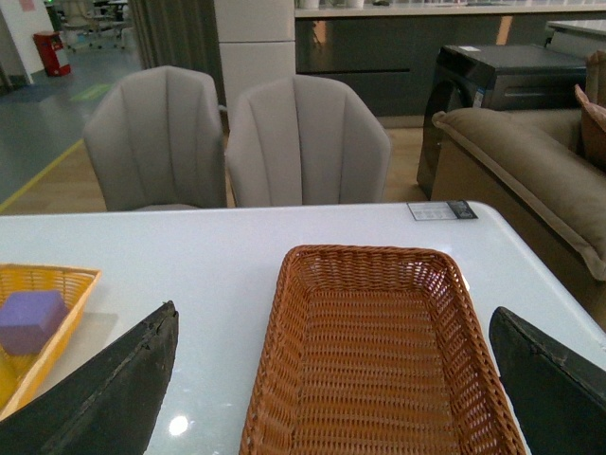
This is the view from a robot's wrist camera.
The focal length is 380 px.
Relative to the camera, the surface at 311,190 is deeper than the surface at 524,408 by 0.997 m.
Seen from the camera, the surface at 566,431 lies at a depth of 0.074 m.
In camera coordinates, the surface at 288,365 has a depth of 0.447 m.
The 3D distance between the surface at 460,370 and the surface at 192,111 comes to 0.993 m.
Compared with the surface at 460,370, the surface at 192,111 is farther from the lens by 0.670 m.
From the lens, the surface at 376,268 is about 0.584 m away.
